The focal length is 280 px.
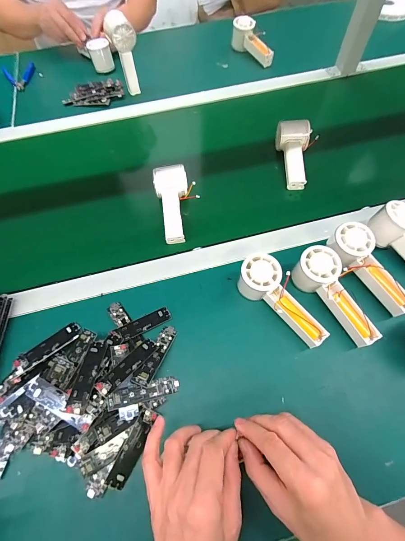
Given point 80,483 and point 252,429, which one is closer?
point 252,429

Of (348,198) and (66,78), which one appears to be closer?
(66,78)

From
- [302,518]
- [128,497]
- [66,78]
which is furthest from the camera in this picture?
[66,78]

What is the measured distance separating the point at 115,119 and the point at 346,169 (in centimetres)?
69.6

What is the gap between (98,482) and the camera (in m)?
0.33

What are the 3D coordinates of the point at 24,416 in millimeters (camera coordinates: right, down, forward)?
(-223, 183, 347)

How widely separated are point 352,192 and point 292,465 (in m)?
0.85

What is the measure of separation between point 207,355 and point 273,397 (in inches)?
4.17

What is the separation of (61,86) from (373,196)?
941 millimetres

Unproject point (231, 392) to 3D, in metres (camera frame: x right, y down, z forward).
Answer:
(0.041, 0.171, 0.388)

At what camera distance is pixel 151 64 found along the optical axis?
77.2 cm

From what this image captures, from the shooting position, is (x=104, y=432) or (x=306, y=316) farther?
(x=306, y=316)

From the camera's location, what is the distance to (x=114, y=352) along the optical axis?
1.227 ft

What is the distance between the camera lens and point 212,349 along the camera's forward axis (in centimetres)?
41.1

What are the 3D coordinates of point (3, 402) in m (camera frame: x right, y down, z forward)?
(-0.256, 0.169, 0.356)

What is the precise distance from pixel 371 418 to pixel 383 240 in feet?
0.90

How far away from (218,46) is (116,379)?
3.067 ft

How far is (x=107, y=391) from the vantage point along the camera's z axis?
13.44 inches

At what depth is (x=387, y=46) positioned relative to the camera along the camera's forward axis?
1.50 m

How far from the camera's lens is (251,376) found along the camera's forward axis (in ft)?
1.30

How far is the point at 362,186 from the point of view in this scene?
856 millimetres

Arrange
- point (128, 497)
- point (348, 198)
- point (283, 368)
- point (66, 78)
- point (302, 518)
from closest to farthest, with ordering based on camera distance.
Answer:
point (302, 518) < point (128, 497) < point (283, 368) < point (66, 78) < point (348, 198)

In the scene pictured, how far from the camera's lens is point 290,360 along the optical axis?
39.6cm
